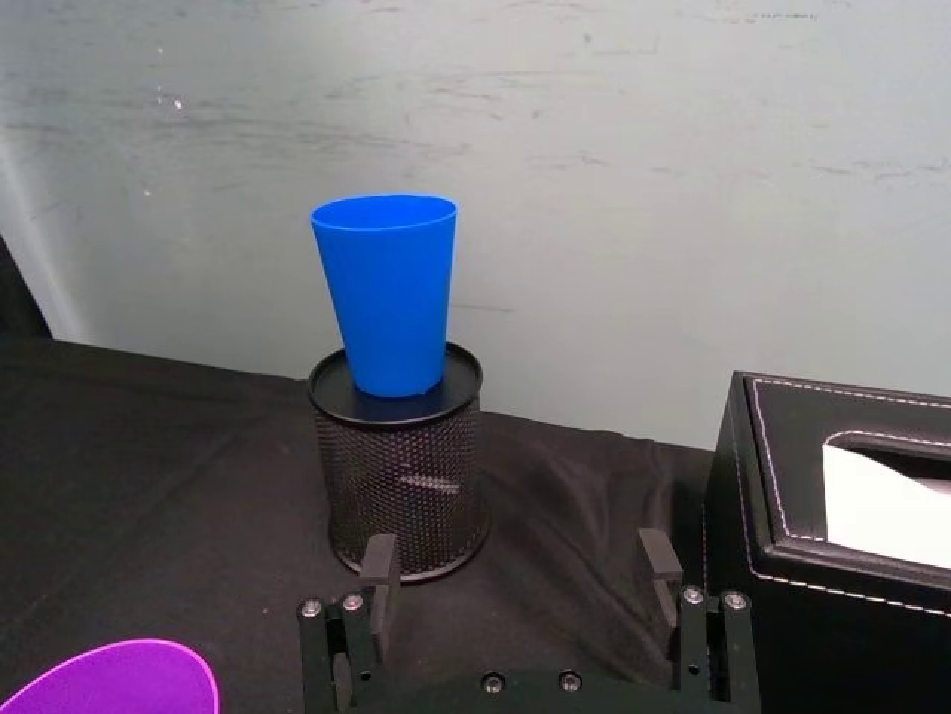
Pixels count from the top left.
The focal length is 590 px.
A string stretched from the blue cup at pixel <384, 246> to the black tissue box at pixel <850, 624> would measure 20.3 centimeters.
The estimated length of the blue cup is 9.4 centimeters.
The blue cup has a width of 4.8 centimeters.
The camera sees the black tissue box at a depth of 18.6 centimeters.
